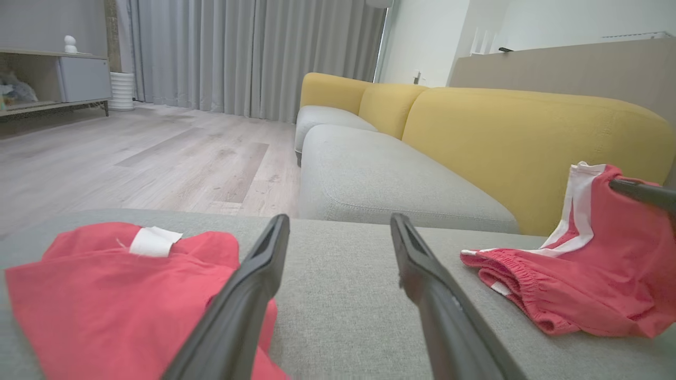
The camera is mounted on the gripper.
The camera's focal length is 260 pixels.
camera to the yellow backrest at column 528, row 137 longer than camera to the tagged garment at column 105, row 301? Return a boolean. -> True
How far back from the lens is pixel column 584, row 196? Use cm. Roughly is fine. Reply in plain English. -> Along the camera's viewing axis, pixel column 584, row 196 is 33 cm out.
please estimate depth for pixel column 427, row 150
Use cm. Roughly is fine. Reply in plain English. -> Measured from the camera, pixel column 427, row 150 is 129 cm away.
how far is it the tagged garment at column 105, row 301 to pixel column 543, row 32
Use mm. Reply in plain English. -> Between the tagged garment at column 105, row 301 and pixel column 543, row 32, the distance is 1963 mm.
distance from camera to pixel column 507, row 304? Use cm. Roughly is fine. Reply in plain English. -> From the viewpoint of this photo, pixel column 507, row 304 is 28 cm away.
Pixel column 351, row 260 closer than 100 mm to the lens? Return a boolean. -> False
